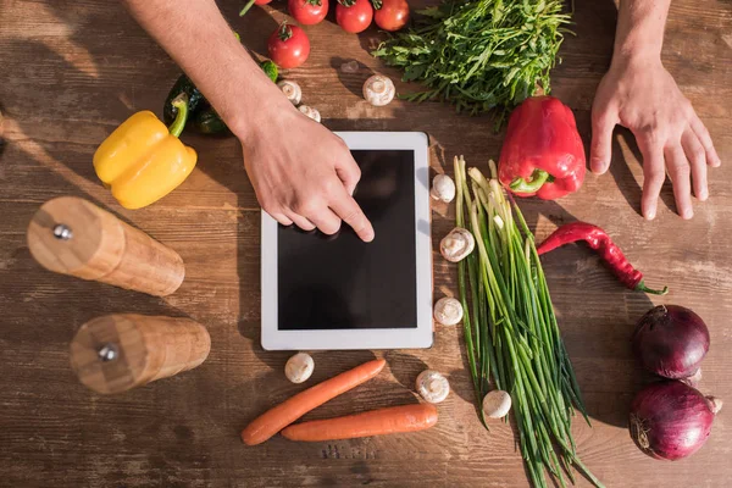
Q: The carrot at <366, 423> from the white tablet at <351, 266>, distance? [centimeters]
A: The Euclidean distance from the carrot at <366, 423> to the white tablet at <351, 266> measures 17.0 cm.
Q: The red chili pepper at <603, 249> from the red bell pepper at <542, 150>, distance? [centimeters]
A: The Euclidean distance from the red chili pepper at <603, 249> to the red bell pepper at <542, 150> measures 13.4 cm.
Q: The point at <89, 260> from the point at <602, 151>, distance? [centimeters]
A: The Euclidean distance from the point at <89, 260> to the point at <602, 151> measures 55.9 cm.
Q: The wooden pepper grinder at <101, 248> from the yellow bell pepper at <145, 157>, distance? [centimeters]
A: The Euclidean distance from the wooden pepper grinder at <101, 248> to the yellow bell pepper at <145, 157> measures 17.4 cm.
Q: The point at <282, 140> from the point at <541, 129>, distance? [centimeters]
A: The Euclidean distance from the point at <282, 140> to the point at <541, 129> measures 27.8 cm.
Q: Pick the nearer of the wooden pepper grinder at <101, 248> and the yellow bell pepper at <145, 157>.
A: In the depth comparison of the wooden pepper grinder at <101, 248> and the yellow bell pepper at <145, 157>, the closer one is the wooden pepper grinder.
